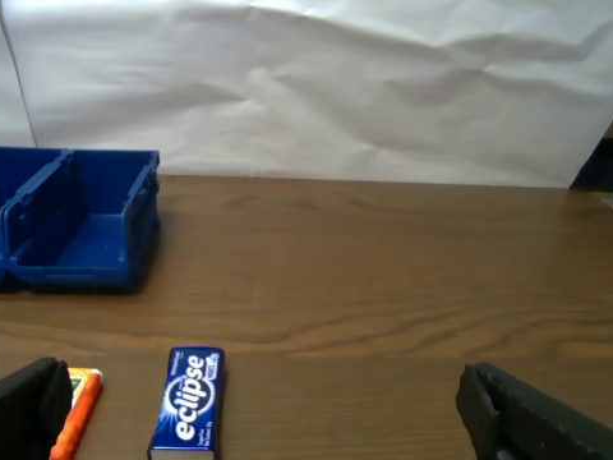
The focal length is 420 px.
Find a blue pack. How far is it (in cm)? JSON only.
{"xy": [184, 440], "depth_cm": 23.4}
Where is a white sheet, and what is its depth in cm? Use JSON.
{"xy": [462, 91], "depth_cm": 55.7}
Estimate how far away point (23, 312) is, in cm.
34.9
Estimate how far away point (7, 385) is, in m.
0.077
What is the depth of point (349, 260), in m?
0.445
